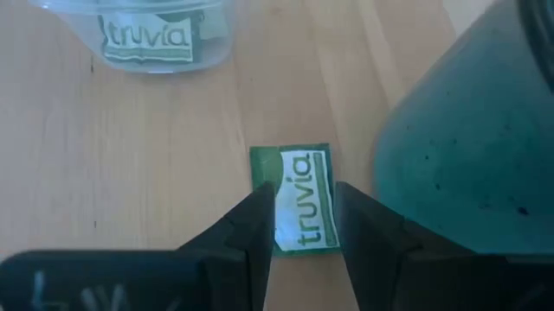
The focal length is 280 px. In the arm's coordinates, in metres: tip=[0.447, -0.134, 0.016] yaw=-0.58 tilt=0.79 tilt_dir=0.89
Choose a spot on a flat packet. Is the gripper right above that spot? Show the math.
Flat packet: at (295, 199)
Going straight down, the gripper lands at: (295, 213)
Gap right in the image ≈ 0.000 m
Gap up in the image ≈ 0.007 m
Image right, in the arm's axes = (cos(yaw), sin(yaw)) = (cos(-0.58), sin(-0.58)) = (0.836, -0.548)
Image up, in the arm's axes = (-sin(yaw), cos(yaw)) = (0.548, 0.836)
Move = gap right × image right + gap up × image up = 0.000 × (0.836, -0.548) + 0.007 × (0.548, 0.836) = (0.004, 0.006) m
Target = tip + move = (0.447, -0.134) + (0.004, 0.006) = (0.451, -0.128) m
Distance to move = √(0.004² + 0.006²) = 0.007 m
Lined up (within 0.02 m)? 0.007 < 0.02, so yes
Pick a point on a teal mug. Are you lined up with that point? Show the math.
Teal mug: at (458, 155)
Going straight down, the gripper lands at: (295, 213)
Gap right in the image ≈ 0.036 m
Gap up in the image ≈ 0.004 m
Image right, in the arm's axes = (cos(yaw), sin(yaw)) = (cos(-0.58), sin(-0.58)) = (0.836, -0.548)
Image up, in the arm's axes = (-sin(yaw), cos(yaw)) = (0.548, 0.836)
Move = gap right × image right + gap up × image up = 0.036 × (0.836, -0.548) + 0.004 × (0.548, 0.836) = (0.032, -0.016) m
Target = tip + move = (0.447, -0.134) + (0.032, -0.016) = (0.479, -0.150) m
Distance to move = √(0.032² + (-0.016)²) = 0.036 m
Lined up (within 0.02 m)? 0.036 ≥ 0.02, so no
